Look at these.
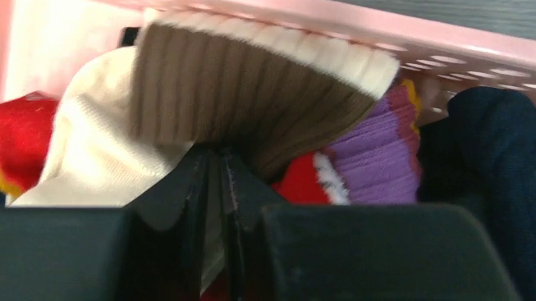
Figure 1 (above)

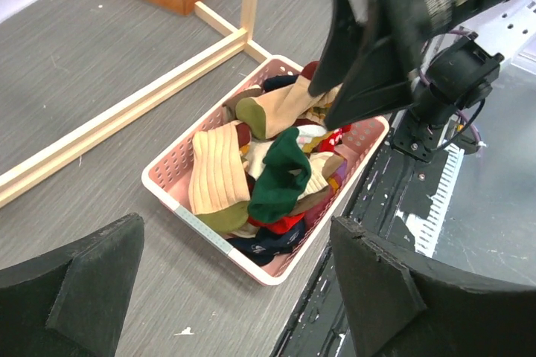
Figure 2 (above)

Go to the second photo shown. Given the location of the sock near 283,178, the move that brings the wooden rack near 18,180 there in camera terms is 349 millimetres to the right, 2 millimetres up and 29 millimetres back.
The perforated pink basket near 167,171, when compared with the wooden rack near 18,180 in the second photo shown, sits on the right.
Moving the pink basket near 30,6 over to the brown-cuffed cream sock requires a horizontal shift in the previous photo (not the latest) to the right.
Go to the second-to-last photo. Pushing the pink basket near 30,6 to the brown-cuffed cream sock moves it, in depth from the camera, closer
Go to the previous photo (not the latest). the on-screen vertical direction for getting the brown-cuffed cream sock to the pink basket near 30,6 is up
